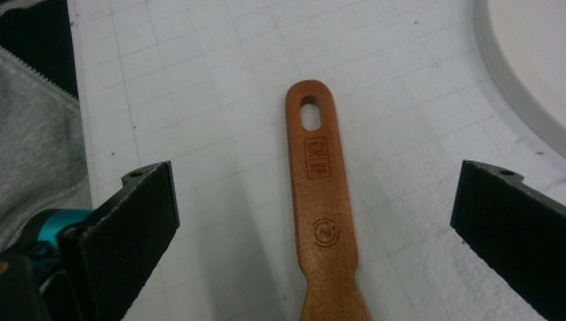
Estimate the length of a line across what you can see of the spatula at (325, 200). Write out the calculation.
Physical span: about 2.3 cm
Opposite edges: (294, 203), (349, 199)
Span in the image = sqrt((349 - 294)^2 + (203 - 199)^2) = 55 px
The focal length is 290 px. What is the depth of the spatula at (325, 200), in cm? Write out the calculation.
Distance from the camera = focal length * physical span / span in the image = 290 * 2.3 / 55 = 12.1 cm
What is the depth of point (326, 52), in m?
0.160
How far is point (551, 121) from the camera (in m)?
0.130
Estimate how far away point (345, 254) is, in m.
0.117
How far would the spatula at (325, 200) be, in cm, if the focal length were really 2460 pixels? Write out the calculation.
Distance from the camera = focal length * physical span / span in the image = 2460 * 2.3 / 55 = 102.9 cm
